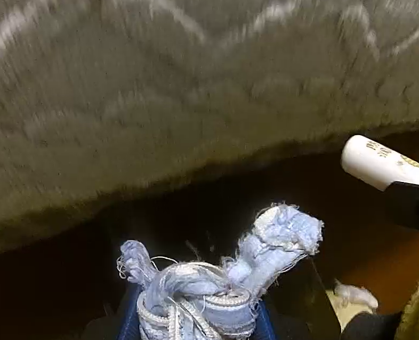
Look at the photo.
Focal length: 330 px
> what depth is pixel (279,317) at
Approximately 9.2 cm.
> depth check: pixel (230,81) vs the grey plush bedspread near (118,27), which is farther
Pixel (230,81).
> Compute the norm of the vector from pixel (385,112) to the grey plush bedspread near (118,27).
Approximately 18.9 cm.
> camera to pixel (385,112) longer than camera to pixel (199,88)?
Yes.
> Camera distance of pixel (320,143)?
Approximately 22.1 cm.
